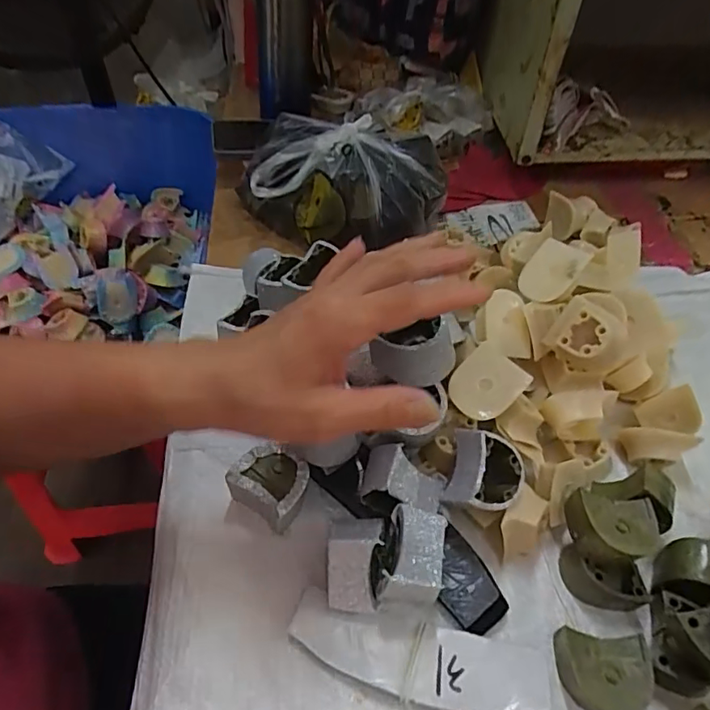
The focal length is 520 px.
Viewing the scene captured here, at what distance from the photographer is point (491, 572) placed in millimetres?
332

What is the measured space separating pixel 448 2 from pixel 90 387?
0.590 metres

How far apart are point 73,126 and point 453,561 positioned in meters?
0.896

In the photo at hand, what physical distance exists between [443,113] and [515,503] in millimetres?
478

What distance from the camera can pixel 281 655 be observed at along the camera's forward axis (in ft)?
0.982

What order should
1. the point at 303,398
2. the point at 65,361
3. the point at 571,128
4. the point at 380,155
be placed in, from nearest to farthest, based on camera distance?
the point at 303,398, the point at 65,361, the point at 380,155, the point at 571,128

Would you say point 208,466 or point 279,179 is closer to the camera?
point 208,466

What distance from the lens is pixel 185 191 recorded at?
86.3 cm

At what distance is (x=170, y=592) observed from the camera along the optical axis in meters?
0.324

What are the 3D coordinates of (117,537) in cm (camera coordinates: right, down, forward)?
(-41.3, 31.8, 90.2)

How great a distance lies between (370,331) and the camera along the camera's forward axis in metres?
0.242

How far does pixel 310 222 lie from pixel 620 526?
366 mm

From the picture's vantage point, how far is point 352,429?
0.823 feet

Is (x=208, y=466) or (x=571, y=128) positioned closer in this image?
(x=208, y=466)

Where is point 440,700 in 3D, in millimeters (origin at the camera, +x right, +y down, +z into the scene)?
(47, 190, 284)

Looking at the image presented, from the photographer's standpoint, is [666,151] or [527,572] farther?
[666,151]

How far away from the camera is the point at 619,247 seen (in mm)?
446

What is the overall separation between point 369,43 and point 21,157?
0.562 m

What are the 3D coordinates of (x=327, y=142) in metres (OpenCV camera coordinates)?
(-0.026, -0.202, 0.492)

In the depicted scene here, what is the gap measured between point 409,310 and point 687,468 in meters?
0.284

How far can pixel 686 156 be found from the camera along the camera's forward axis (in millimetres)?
593

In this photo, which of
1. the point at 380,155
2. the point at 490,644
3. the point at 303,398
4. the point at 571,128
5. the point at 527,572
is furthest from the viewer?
the point at 571,128

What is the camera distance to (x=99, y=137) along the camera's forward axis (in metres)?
0.863
